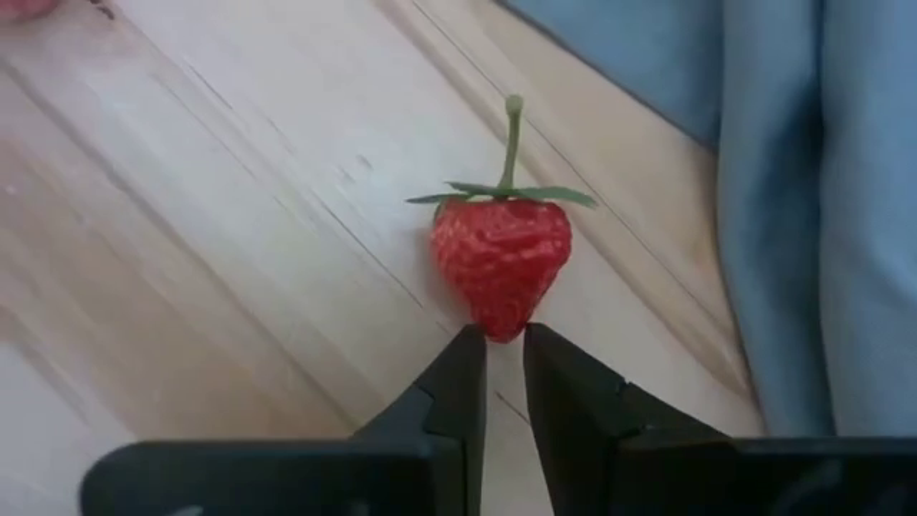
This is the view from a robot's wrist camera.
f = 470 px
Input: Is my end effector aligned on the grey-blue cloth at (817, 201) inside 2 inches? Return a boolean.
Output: False
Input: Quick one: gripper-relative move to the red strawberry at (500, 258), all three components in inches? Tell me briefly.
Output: About 0.1 inches left, 0.9 inches up and 0.1 inches back.
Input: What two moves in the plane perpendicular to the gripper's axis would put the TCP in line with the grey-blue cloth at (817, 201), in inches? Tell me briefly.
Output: Shift 3.4 inches right and 1.1 inches up.
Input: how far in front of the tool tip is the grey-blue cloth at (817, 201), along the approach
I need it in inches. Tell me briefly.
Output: Looks like 1.1 inches.
